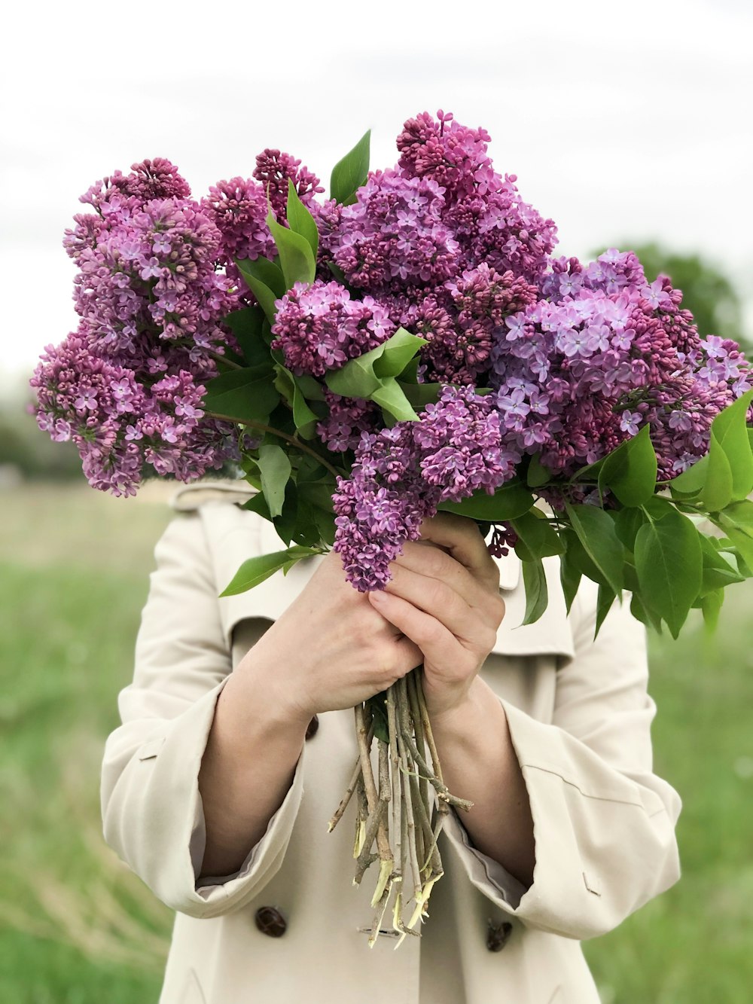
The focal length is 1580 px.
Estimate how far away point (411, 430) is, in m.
1.01
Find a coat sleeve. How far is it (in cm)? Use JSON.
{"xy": [179, 741], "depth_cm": 124.4}
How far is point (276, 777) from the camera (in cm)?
122.4
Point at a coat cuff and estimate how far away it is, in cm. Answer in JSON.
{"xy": [183, 819], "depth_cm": 123.9}
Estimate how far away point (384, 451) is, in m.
1.02
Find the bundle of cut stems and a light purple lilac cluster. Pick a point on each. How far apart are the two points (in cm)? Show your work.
Bundle of cut stems: at (397, 805), depth ≈ 114.7 cm
Light purple lilac cluster: at (138, 334), depth ≈ 104.1 cm
Difference across the image ≈ 37.4 cm
Depth difference = 114.7 − 104.1 = 10.6 cm
Distance = √(difference across the image² + depth difference²) = √(37.4² + 10.6²) = 38.9 cm
